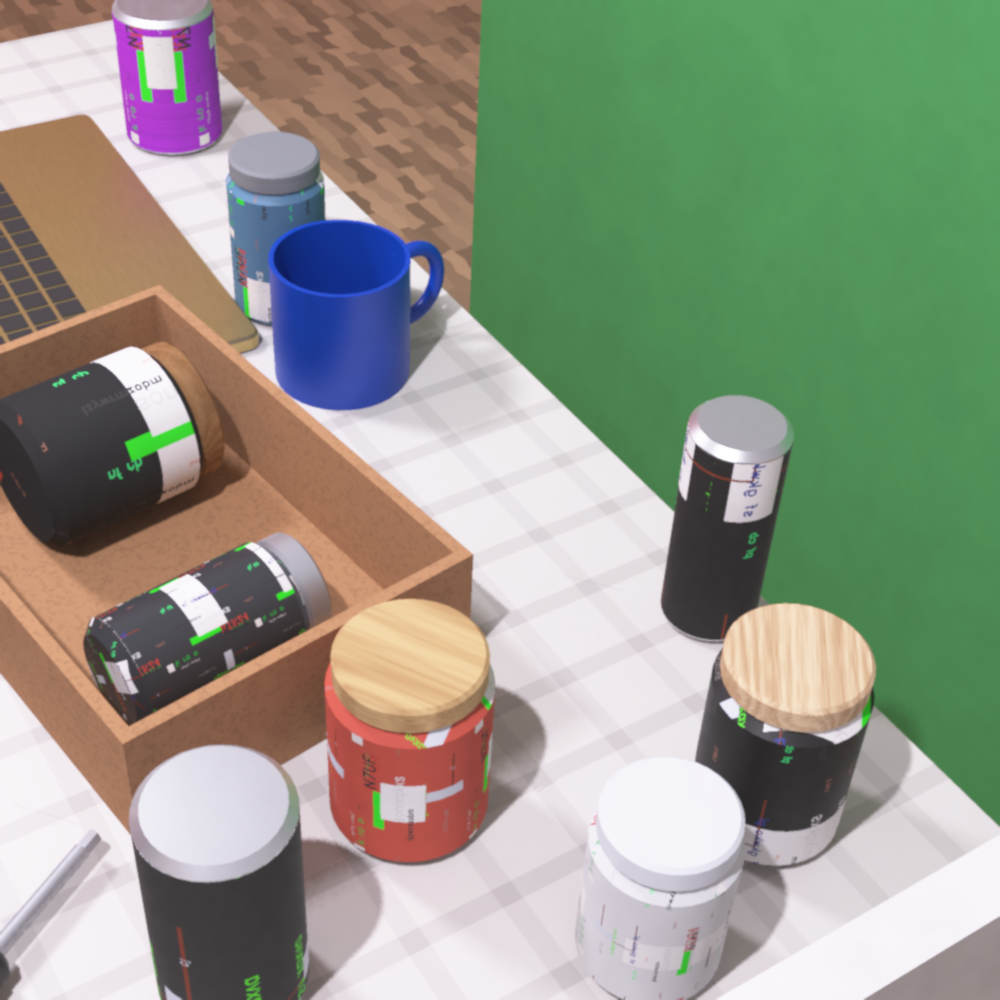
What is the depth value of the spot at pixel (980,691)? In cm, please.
131 centimeters.

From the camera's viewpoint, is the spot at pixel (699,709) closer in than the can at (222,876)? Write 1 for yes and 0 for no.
0

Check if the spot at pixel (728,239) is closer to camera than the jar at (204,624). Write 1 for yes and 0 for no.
0

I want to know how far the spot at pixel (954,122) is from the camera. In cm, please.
113 centimeters.

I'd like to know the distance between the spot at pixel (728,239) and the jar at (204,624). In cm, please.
77 centimeters.

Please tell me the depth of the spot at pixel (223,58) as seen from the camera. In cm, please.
296 centimeters.

